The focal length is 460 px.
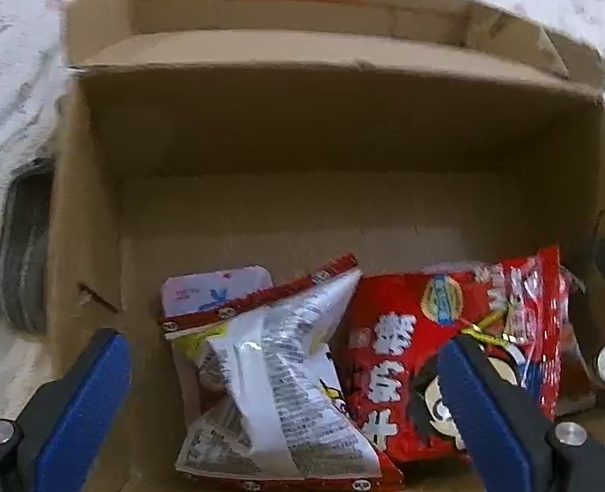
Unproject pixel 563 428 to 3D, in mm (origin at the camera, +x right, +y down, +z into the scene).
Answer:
(50, 35, 74)

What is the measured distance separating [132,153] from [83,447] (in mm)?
179

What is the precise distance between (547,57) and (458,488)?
26.7cm

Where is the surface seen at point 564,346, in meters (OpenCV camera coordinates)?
(0.138, 0.055, 0.212)

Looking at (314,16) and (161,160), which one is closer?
(161,160)

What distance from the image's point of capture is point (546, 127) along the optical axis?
25.0cm

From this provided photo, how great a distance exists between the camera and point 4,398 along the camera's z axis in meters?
0.22

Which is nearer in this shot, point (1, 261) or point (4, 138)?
point (1, 261)

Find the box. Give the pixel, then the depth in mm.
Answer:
(341,154), 261 mm

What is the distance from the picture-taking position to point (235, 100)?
0.20 m

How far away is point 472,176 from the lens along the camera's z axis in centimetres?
30.2

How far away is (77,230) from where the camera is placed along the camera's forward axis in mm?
165

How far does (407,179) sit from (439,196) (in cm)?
2.4

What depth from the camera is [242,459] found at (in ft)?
0.56

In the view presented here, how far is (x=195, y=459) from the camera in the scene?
0.19m

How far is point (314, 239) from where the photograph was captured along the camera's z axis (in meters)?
0.27

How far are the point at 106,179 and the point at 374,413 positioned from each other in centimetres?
17.0

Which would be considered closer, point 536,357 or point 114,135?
point 536,357
